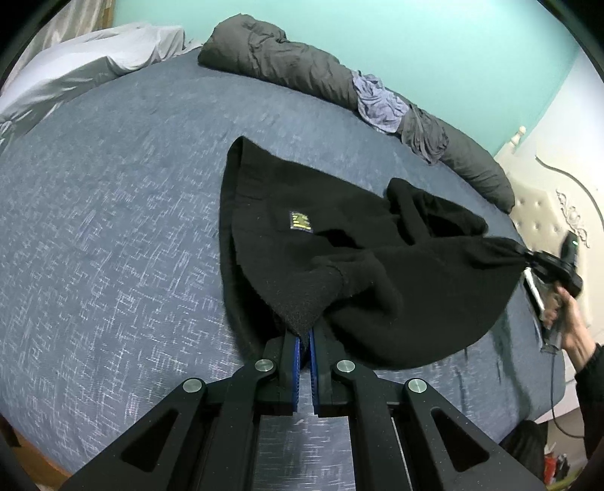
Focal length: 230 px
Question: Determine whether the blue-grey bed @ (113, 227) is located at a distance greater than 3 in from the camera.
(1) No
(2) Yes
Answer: (2) Yes

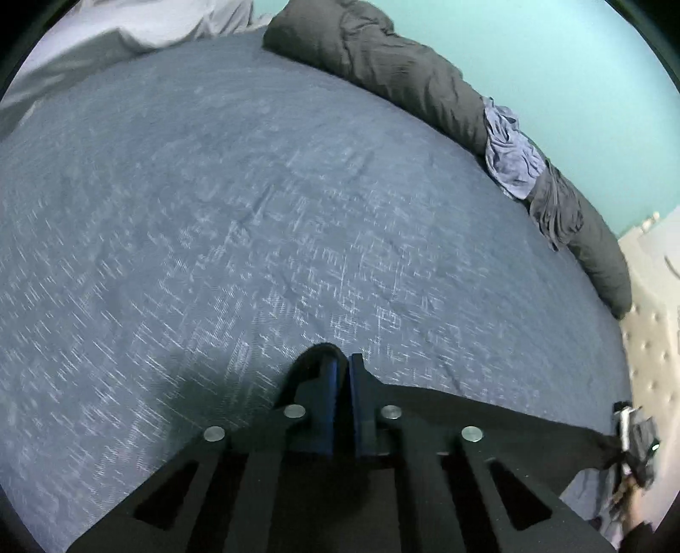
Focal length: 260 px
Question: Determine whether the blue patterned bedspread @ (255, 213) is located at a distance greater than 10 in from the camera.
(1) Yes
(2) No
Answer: (2) No

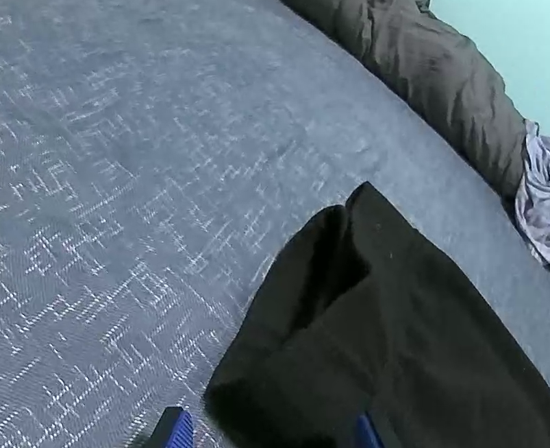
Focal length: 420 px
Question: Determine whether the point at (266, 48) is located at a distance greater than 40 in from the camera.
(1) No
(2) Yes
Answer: (1) No

